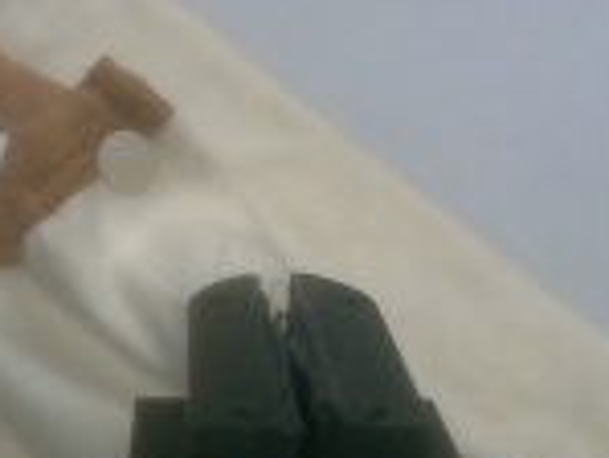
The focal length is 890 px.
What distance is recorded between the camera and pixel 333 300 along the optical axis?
9.7cm

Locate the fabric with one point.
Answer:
(6, 333)

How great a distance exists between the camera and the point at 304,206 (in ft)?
0.879

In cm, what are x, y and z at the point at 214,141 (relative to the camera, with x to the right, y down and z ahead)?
(-2.9, -2.7, 28.1)

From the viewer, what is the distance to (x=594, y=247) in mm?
269

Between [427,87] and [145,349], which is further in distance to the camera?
[427,87]

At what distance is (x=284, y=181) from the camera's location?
27.5cm

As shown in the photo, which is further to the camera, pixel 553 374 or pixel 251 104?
pixel 251 104

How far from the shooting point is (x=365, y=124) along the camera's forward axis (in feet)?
0.987

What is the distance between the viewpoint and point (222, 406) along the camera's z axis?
0.075m

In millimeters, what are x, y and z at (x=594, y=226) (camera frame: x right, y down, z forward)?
(85, 0, 276)

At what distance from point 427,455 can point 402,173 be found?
21.2cm

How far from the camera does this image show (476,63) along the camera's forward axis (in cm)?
33.6

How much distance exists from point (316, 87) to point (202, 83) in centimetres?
4.0

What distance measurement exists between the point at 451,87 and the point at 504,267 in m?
0.089

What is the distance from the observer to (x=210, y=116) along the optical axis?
290 mm

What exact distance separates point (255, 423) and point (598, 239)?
0.716 feet

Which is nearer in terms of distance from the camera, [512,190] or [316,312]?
[316,312]
